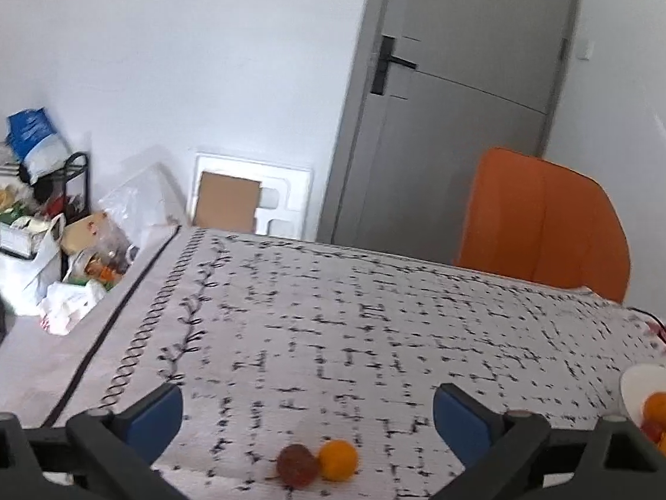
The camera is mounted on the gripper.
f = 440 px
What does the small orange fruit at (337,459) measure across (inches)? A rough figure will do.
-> 1 in.
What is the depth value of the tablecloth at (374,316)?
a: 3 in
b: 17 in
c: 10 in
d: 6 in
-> b
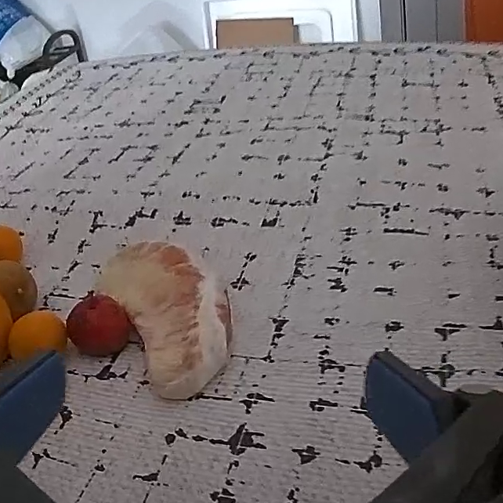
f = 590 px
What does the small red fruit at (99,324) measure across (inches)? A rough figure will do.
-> 1 in.
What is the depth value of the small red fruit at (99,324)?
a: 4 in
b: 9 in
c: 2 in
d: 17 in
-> b
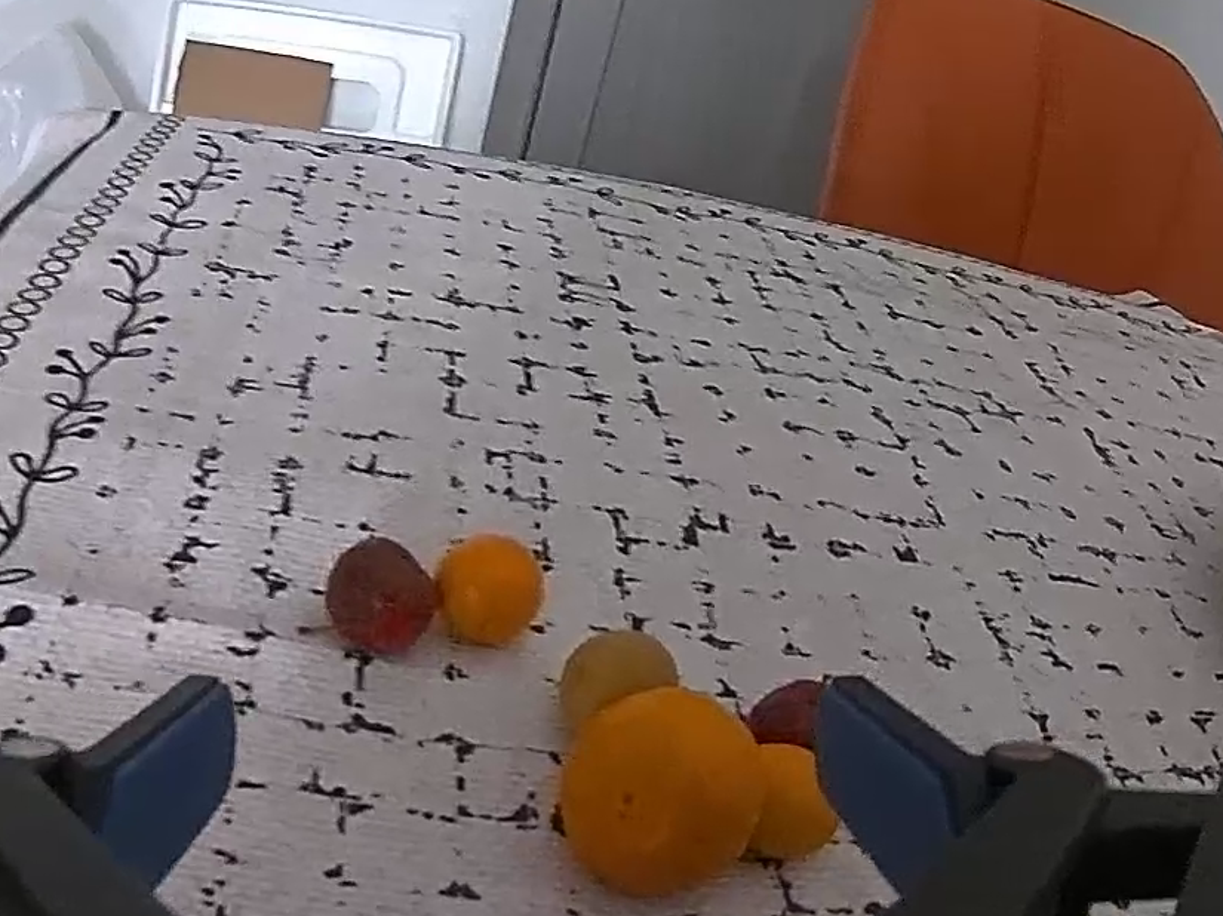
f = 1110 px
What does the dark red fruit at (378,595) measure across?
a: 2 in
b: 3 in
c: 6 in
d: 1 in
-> d
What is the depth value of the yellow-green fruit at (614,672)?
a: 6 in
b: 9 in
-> b
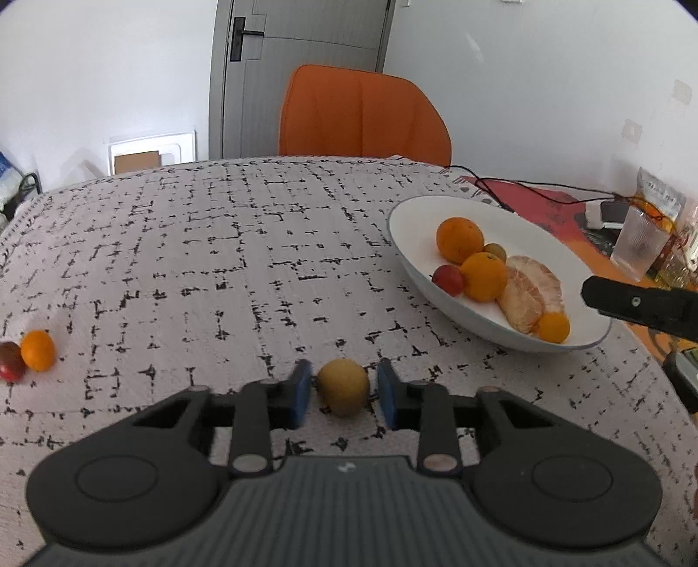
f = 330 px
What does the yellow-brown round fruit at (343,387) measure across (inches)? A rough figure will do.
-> 1 in.
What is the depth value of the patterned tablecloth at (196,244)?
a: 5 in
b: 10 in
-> b
